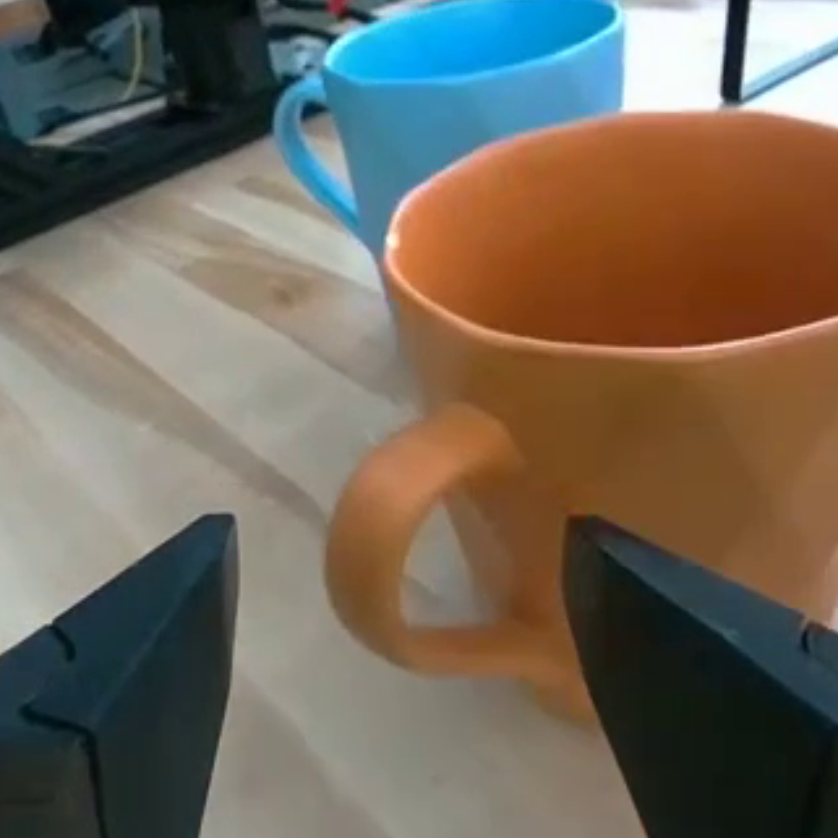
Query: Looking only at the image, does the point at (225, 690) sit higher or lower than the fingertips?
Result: In the image, the point at (225, 690) appears lower than the fingertips.
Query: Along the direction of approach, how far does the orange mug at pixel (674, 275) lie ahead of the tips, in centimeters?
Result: 7.7 centimeters.
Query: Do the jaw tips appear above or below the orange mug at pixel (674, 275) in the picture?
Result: In the picture, the jaw tips are below the orange mug at pixel (674, 275).
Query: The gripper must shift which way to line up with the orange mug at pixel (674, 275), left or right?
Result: I'm going with right.
